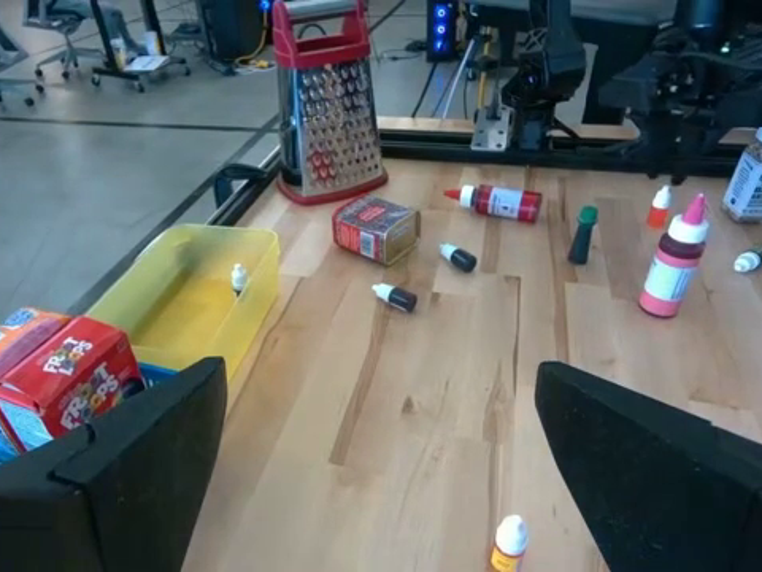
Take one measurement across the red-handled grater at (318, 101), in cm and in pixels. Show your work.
Real size ≈ 10.5 cm
Endpoints: (279, 102), (371, 100)
Apparent size = √((371 − 279)² + (102 − 100)²) = 92 px
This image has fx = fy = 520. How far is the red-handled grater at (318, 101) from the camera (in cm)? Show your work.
Distance from the camera = focal length × real size ÷ apparent size = 520 × 10.5 ÷ 92 = 59.3 cm
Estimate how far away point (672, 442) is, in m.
0.07
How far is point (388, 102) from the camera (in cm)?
209.0
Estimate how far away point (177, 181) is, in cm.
222.5
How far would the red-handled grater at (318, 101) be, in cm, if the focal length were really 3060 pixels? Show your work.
Distance from the camera = focal length × real size ÷ apparent size = 3060 × 10.5 ÷ 92 = 349.2 cm
